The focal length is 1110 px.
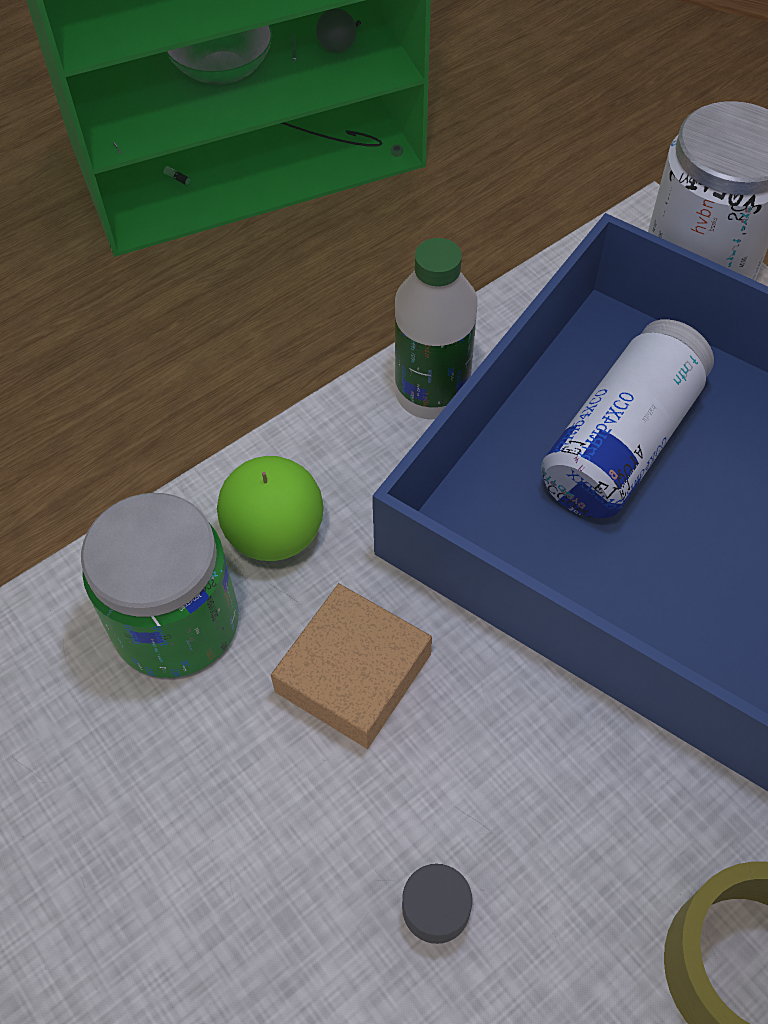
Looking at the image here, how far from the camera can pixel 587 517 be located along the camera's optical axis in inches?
30.28

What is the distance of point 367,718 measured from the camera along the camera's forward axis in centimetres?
66.6

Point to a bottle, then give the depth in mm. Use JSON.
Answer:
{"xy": [433, 330], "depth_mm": 734}

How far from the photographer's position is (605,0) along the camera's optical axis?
2.202 meters

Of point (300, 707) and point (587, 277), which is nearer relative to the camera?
point (300, 707)

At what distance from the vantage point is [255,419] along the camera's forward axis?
5.494 ft

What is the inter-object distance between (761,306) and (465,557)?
0.300m

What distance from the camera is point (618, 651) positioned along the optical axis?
65.3 cm

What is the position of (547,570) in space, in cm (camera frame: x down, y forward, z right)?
(3.9, 74.8, 11.0)

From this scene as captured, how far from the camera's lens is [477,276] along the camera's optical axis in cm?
182.1

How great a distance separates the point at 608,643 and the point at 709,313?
0.303 metres

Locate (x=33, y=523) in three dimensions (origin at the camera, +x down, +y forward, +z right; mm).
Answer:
(16, 1583, -499)

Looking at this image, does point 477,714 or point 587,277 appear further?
point 587,277

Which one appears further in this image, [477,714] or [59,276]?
[59,276]

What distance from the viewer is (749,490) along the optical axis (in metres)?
0.779

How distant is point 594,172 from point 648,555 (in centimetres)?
136.0

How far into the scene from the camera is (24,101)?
6.759 feet

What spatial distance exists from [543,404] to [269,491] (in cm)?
23.0
